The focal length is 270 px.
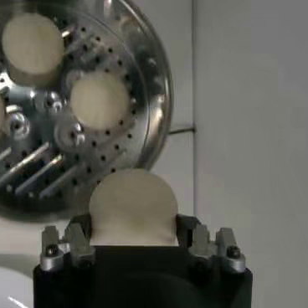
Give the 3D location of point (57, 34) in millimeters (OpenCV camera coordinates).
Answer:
(-125, -155, 340)

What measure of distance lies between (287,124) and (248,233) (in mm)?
166

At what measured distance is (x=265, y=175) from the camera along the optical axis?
0.40 m

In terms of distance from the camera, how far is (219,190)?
0.50 meters

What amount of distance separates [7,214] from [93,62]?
0.767 ft

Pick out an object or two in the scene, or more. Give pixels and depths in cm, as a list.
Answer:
- steamer [155, 75]: 35.2 cm

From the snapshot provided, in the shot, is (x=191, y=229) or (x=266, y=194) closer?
(x=191, y=229)

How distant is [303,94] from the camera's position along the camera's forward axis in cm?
35.9

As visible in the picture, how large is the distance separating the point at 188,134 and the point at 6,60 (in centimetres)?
36.9

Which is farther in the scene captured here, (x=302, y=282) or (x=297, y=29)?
(x=297, y=29)

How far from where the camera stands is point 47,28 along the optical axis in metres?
0.33

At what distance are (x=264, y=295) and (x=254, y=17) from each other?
0.41 metres

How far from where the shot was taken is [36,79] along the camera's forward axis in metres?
0.35

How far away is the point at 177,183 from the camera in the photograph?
562mm

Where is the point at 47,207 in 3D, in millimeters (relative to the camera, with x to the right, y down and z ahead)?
(-134, 67, 330)

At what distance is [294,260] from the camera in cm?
34.9

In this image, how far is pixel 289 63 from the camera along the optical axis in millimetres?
383

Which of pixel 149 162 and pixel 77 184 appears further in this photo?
pixel 77 184
